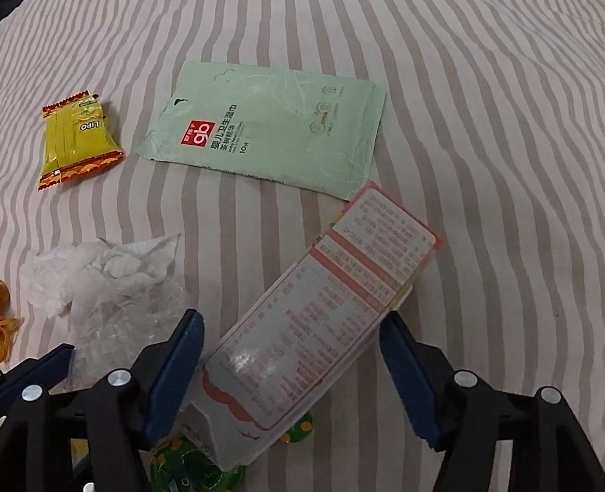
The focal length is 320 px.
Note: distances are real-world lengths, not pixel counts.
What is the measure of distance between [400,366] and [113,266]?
0.507 ft

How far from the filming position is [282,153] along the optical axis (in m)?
0.17

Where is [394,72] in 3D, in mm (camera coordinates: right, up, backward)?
(64, 118, -190)

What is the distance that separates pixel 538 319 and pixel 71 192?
0.30 meters

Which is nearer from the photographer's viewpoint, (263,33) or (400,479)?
(400,479)

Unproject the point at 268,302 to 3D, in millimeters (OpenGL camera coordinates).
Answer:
(-12, -19, -108)

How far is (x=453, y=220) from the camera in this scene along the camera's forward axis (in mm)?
156

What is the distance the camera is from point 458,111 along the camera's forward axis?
17.8cm

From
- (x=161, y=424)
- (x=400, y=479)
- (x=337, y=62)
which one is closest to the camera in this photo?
(x=161, y=424)

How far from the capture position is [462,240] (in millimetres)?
152

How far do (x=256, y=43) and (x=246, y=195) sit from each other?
0.439 feet

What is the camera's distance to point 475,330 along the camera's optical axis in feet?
0.45

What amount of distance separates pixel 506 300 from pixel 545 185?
0.274ft

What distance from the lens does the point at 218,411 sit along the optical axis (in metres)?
0.10

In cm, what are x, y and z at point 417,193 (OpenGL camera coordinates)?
(6.2, 2.8, -16.3)

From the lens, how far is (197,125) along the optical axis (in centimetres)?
18.1

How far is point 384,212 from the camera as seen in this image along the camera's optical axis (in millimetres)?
113

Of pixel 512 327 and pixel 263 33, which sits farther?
pixel 263 33

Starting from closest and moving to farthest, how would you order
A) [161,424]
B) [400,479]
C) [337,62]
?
[161,424]
[400,479]
[337,62]

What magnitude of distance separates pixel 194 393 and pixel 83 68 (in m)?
0.33

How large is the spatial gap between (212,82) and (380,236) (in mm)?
162

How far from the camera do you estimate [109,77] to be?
8.74 inches
